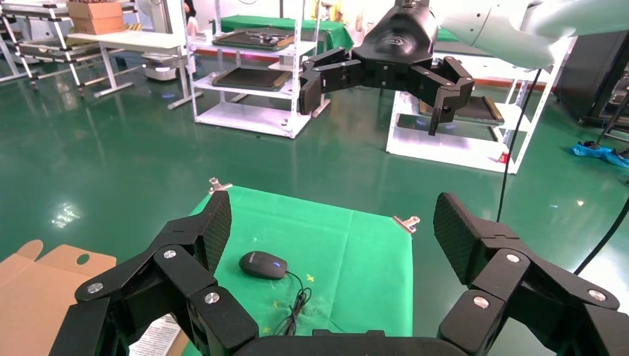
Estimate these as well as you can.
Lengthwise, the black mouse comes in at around 0.1 metres.
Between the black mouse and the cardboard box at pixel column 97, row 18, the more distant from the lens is the cardboard box.
